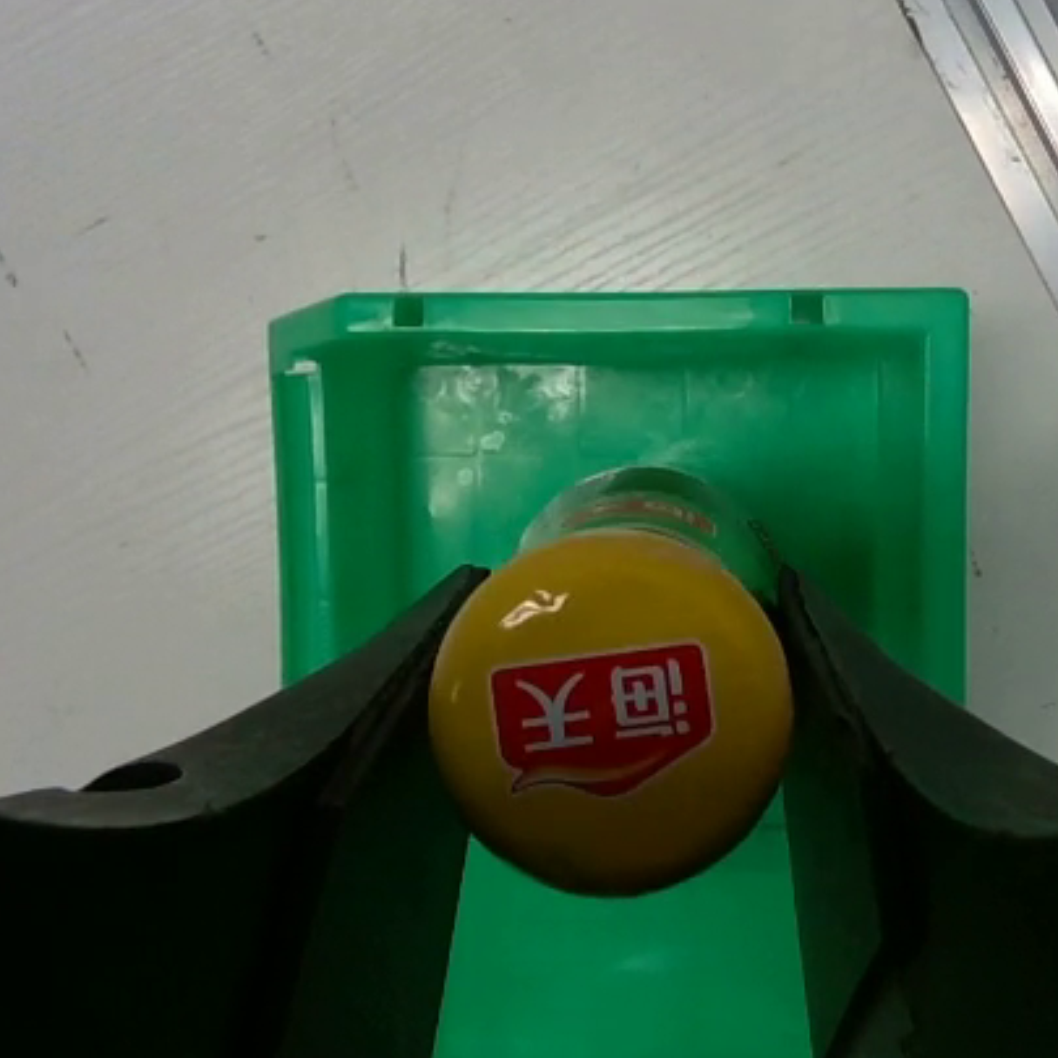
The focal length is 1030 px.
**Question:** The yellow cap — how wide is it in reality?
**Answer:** Approximately 3 cm.

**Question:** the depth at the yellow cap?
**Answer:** It's roughly 9 cm from the lens.

